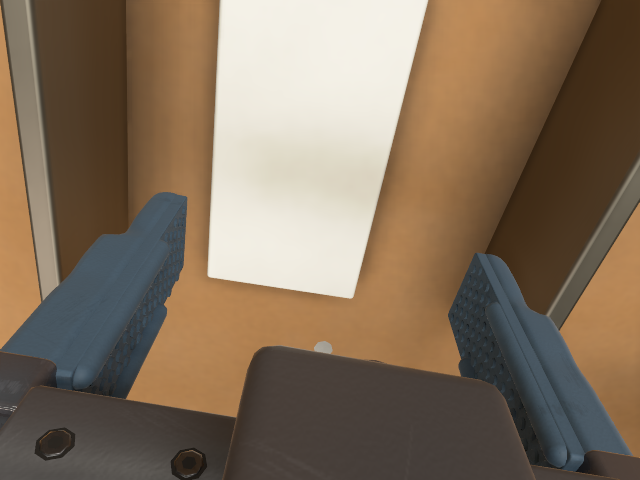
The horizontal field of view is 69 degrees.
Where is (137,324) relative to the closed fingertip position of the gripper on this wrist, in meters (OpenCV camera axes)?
(-0.049, 0.015, -0.039)

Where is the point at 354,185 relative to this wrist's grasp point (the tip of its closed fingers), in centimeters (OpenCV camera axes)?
(1.4, -3.2, 6.0)

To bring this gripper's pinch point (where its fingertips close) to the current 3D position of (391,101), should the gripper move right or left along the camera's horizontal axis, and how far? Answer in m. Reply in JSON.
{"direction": "right", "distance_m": 0.028}

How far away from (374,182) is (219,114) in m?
0.08

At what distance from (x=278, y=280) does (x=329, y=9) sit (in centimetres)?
13.2

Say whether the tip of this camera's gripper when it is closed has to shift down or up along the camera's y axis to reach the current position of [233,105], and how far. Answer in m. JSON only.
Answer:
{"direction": "up", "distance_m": 0.065}

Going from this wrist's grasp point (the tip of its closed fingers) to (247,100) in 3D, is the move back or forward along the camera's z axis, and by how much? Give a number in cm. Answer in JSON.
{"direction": "forward", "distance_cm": 4.2}

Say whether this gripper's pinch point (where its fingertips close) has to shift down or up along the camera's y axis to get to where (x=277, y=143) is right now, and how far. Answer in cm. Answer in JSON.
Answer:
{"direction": "up", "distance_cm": 5.0}

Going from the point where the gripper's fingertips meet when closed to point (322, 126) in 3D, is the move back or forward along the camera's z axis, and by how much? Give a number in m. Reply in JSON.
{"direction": "forward", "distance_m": 0.046}

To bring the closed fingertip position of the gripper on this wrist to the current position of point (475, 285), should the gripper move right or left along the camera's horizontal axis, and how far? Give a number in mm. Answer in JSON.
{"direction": "right", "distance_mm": 48}

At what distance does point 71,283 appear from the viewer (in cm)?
10.3

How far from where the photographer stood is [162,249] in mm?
122

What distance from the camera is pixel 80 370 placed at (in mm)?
85

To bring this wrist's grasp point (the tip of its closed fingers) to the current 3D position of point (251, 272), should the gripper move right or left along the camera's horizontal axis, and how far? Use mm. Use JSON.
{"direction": "left", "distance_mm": 38}

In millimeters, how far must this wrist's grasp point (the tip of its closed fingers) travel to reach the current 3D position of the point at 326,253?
80

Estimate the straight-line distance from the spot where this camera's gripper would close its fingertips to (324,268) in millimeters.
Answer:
85

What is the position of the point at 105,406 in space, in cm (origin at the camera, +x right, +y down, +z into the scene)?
(-3.1, 2.4, 6.8)

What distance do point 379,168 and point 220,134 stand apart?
73mm

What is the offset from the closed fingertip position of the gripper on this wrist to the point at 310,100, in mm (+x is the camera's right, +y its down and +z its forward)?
(-6, -66, 41)

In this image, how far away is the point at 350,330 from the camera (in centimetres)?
28.4
